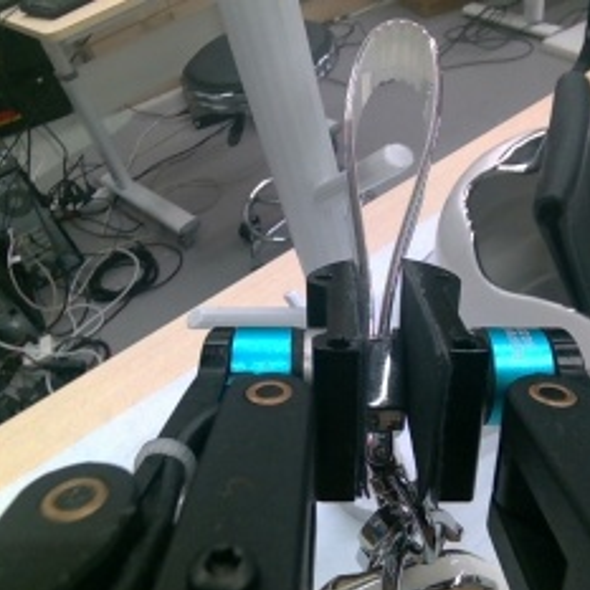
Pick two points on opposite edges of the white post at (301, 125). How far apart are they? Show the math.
Real size ≈ 1.9 cm
Edges: (261, 138), (326, 118)
Size in pixels = √((326 - 261)² + (138 - 118)²) = 68 px
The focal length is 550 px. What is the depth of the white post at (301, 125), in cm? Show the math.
Depth = focal length × real size / size in pixels = 550 × 1.9 / 68 = 15.4 cm
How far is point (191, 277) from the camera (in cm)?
145.5
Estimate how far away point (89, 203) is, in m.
1.769
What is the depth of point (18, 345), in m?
1.360
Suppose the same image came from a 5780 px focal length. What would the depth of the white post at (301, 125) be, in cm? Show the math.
Depth = focal length × real size / size in pixels = 5780 × 1.9 / 68 = 161.5 cm
